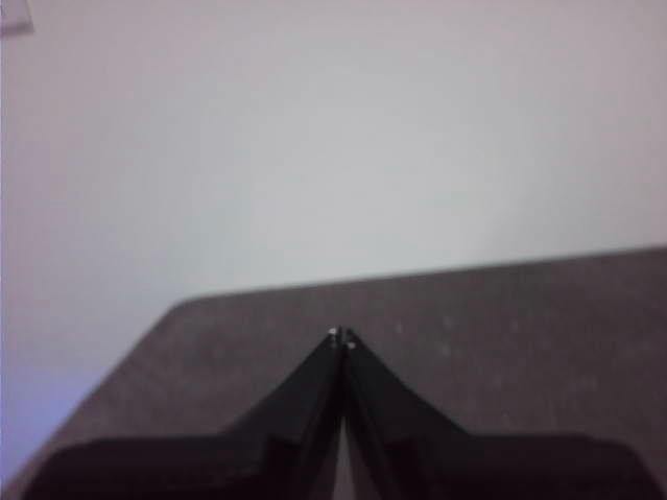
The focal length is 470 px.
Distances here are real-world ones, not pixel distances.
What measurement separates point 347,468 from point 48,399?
0.736 metres

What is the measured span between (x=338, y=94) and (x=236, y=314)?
1.231 feet

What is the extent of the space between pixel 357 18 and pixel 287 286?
43.7 cm

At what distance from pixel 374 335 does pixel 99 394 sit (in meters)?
0.341

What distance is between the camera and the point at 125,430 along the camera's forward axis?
496mm

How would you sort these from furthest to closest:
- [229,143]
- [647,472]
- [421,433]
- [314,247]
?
[314,247] → [229,143] → [421,433] → [647,472]

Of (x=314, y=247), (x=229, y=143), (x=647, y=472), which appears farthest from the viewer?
(x=314, y=247)

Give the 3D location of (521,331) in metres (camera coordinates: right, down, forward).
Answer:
(0.231, 0.100, 0.581)

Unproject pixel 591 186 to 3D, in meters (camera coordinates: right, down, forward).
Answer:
(0.411, -0.102, 0.753)

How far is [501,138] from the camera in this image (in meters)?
0.735

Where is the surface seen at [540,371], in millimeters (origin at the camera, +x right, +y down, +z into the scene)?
(217, 128, 497)

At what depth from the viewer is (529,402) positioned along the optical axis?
1.485 ft

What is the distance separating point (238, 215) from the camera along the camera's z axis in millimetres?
786

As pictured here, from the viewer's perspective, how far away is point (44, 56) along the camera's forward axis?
2.348 ft

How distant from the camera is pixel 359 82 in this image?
2.347ft

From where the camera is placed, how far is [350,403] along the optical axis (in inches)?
4.19

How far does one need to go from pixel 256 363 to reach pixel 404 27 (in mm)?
514

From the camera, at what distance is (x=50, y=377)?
0.879 meters

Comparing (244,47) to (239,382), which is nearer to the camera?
(239,382)

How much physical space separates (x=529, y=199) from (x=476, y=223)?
91 millimetres

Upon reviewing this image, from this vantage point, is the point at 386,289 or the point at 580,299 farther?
the point at 386,289

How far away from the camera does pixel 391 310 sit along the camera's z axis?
0.686 m
